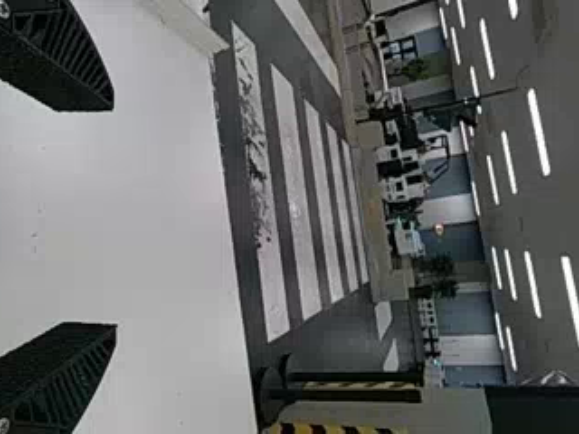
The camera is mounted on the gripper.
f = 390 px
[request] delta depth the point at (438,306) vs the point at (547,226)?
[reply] 26.1ft
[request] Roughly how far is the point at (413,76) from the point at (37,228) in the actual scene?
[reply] 47.9ft
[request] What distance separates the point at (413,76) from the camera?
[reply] 44.2ft
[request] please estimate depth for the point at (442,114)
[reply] 20.5ft
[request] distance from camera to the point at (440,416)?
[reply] 7.6ft
